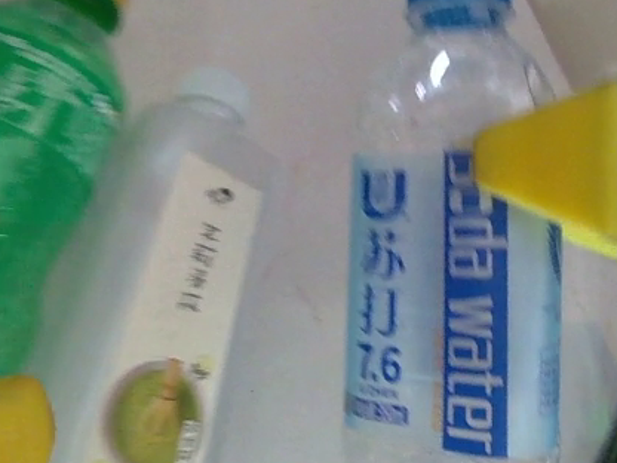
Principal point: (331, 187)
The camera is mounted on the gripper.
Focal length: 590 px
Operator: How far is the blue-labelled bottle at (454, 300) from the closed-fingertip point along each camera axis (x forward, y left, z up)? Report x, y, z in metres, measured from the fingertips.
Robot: [0.057, -0.030, 0.006]
